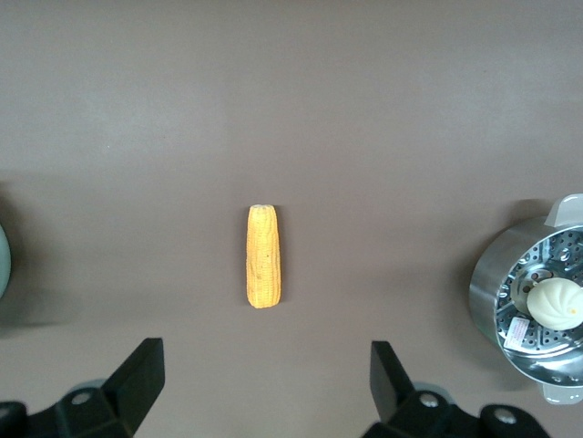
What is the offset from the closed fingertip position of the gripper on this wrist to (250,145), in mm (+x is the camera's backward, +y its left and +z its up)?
(-358, 52, 170)

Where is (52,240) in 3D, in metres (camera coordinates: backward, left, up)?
(-0.548, 0.379, -0.031)

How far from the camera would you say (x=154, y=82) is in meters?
0.51

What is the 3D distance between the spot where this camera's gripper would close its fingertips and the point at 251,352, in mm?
449

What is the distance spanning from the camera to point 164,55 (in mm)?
500

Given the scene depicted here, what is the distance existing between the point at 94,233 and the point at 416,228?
50.0 centimetres

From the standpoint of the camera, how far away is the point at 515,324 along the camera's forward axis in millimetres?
564

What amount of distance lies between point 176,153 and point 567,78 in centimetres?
57.7

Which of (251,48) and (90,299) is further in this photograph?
(90,299)

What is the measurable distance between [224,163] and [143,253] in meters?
0.19

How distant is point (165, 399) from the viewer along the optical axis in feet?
1.95

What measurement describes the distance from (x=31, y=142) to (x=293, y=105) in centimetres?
39.6

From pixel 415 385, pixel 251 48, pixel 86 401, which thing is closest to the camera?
pixel 86 401

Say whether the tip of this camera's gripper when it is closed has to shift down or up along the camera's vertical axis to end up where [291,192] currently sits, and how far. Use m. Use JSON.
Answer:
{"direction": "up", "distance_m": 0.102}

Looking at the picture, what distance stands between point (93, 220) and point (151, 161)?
13.3cm

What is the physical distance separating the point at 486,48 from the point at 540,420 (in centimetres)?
61.1

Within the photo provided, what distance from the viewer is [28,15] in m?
0.49

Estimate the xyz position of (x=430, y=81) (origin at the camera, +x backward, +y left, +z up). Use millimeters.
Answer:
(-504, -196, 199)

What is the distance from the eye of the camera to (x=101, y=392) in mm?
112

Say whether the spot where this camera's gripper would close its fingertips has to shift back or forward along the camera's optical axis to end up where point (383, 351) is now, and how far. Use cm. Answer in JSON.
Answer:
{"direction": "back", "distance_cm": 2.9}

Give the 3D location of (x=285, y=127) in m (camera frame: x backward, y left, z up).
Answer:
(-0.517, 0.012, 0.136)

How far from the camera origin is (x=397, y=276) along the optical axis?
0.56 metres

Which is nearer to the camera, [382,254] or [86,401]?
[86,401]

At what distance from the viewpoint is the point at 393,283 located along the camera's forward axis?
1.829 feet

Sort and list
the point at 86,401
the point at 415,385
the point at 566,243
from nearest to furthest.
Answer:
the point at 86,401 → the point at 566,243 → the point at 415,385

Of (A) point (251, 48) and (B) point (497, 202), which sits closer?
(A) point (251, 48)

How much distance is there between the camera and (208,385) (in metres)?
0.59
